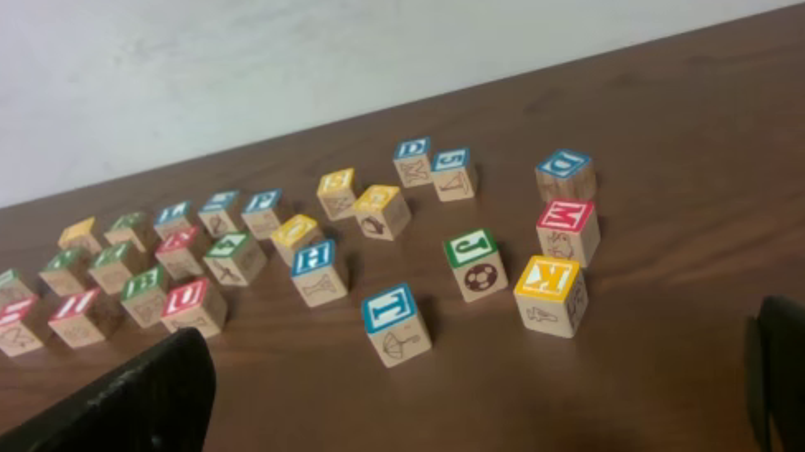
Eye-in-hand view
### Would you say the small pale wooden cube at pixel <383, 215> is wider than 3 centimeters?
Yes.

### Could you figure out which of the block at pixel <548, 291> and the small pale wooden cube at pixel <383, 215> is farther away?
The small pale wooden cube.

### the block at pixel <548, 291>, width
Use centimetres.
4.2 centimeters.

